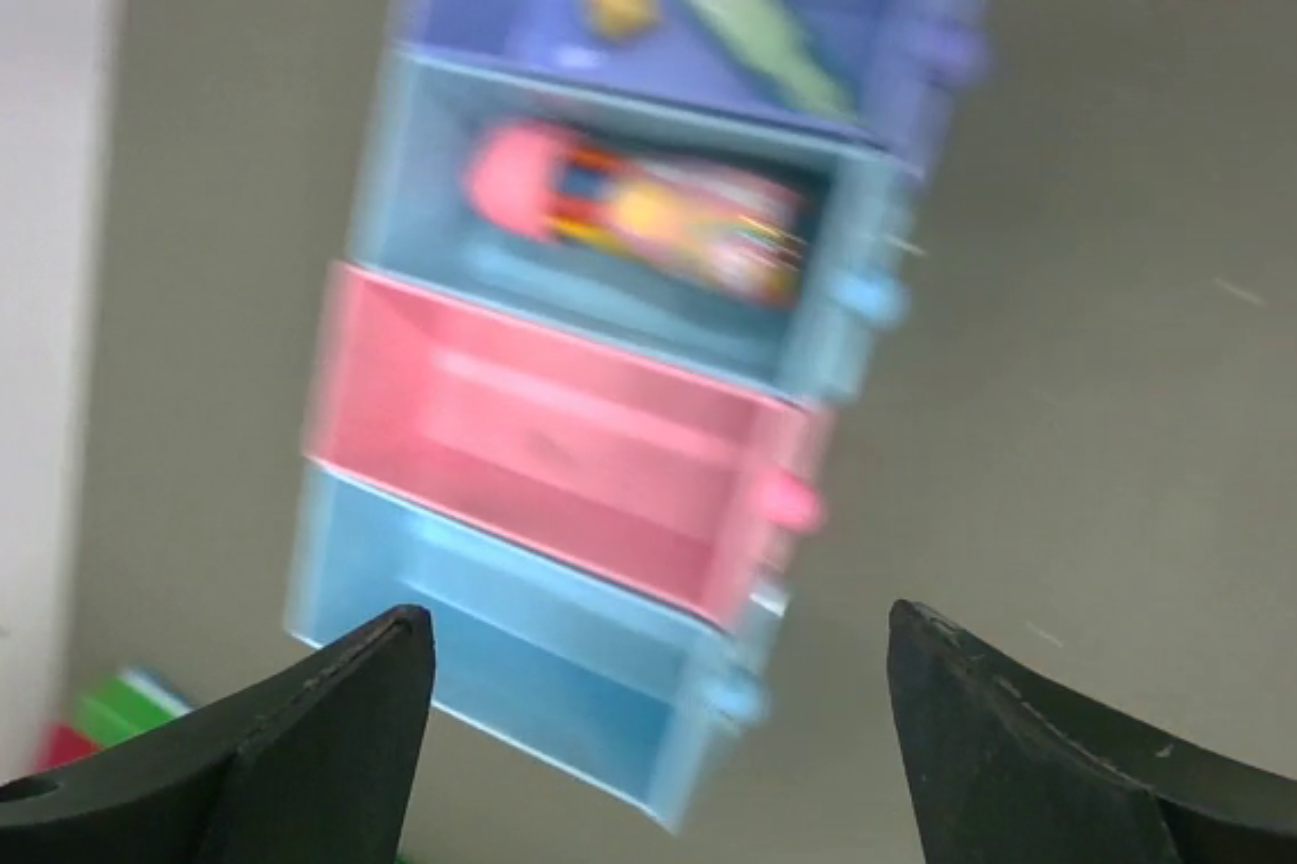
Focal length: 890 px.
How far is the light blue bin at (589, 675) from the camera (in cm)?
36.1
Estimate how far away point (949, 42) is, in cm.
26.4
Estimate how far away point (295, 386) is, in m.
0.43
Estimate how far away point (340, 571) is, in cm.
36.7
